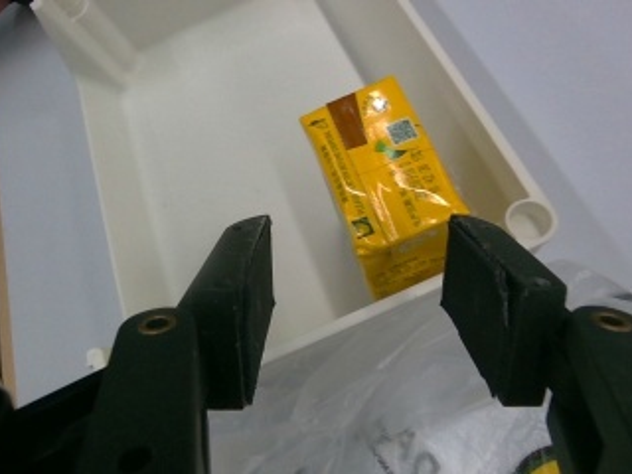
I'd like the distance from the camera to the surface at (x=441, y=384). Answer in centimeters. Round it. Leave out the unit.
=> 21
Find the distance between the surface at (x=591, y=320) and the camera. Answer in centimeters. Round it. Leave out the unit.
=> 7
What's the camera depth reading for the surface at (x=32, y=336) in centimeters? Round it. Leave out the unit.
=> 28
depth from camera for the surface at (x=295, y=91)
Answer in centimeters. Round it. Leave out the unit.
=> 30
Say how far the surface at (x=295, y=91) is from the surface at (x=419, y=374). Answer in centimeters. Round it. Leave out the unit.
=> 20
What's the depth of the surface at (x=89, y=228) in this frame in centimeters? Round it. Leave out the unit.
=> 30
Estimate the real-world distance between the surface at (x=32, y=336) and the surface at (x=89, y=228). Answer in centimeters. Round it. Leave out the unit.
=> 8
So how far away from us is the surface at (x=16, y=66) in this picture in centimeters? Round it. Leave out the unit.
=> 39
